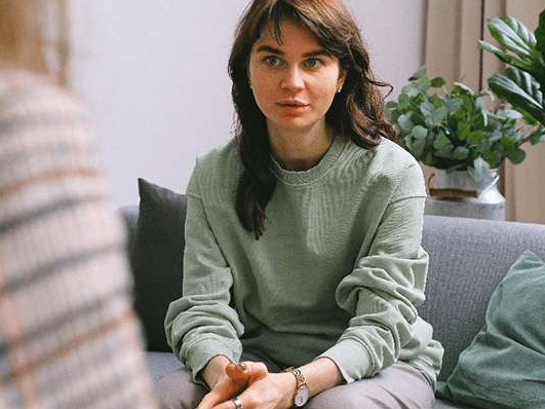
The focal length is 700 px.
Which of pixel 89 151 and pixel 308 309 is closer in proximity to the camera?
pixel 89 151

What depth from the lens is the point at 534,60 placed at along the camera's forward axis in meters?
1.92

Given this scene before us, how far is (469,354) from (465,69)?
6.04 ft

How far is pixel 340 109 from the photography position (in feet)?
4.96

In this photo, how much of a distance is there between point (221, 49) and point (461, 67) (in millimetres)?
1088

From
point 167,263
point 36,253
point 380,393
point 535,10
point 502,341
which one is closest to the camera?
point 36,253

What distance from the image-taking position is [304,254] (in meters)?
1.43

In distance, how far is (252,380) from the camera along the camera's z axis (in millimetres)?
1172

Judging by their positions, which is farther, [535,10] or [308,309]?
[535,10]

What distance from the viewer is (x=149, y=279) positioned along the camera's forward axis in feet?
6.29

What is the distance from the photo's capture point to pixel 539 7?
2.82 m

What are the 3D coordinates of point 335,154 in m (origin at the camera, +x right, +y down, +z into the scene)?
(0.13, -0.10, 1.47)

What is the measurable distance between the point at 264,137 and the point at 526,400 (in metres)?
0.75

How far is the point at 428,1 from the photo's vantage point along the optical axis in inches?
127

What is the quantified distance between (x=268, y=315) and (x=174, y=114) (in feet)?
4.33

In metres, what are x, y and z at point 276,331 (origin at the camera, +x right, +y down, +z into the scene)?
(0.01, 0.26, 1.46)

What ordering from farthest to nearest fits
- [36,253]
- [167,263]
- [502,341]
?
[167,263], [502,341], [36,253]

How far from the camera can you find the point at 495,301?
1549mm

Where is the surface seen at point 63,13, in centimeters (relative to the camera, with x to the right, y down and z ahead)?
(-11, -10, 37)

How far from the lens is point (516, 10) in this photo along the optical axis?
9.38 ft

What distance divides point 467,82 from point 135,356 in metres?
2.94

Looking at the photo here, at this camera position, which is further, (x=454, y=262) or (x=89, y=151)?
(x=454, y=262)

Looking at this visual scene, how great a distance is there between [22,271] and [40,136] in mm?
60
